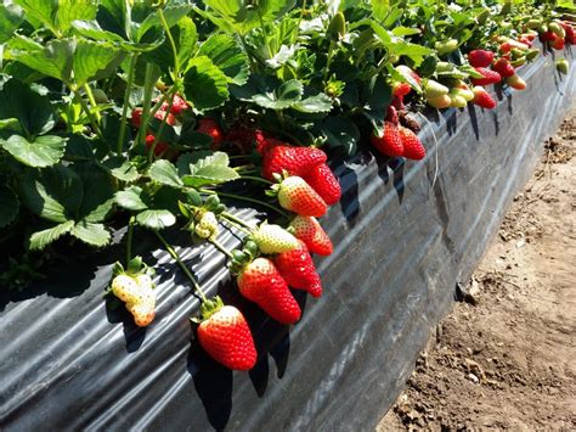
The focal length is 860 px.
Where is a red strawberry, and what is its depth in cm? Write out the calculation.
Position in the image: (226, 336)
Edge pixels: (205, 302), (247, 369)
Span in pixels = √((247 − 205)² + (369 − 302)²) = 79 px
Real span ≈ 5.2 cm
Distance from the camera = focal length × real span ÷ span in pixels = 860 × 5.2 ÷ 79 = 56.6 cm
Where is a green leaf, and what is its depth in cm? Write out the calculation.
Position in the image: (67, 59)
Edge pixels: (11, 51), (117, 63)
Span in pixels = √((117 − 11)² + (63 − 51)²) = 107 px
Real span ≈ 6.6 cm
Distance from the camera = focal length × real span ÷ span in pixels = 860 × 6.6 ÷ 107 = 53.0 cm
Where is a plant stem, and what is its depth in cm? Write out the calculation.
Position in the image: (126, 102)
Edge pixels: (118, 155), (134, 54)
Span in pixels = √((134 − 118)² + (155 − 54)²) = 102 px
Real span ≈ 7.0 cm
Distance from the camera = focal length × real span ÷ span in pixels = 860 × 7.0 ÷ 102 = 59.0 cm
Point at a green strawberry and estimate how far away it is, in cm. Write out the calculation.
Position in the image: (274, 239)
Edge pixels: (253, 234), (298, 245)
Span in pixels = √((298 − 253)² + (245 − 234)²) = 46 px
Real span ≈ 3.2 cm
Distance from the camera = focal length × real span ÷ span in pixels = 860 × 3.2 ÷ 46 = 59.8 cm
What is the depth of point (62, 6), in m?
0.555
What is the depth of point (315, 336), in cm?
69.6
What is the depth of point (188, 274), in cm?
58.6
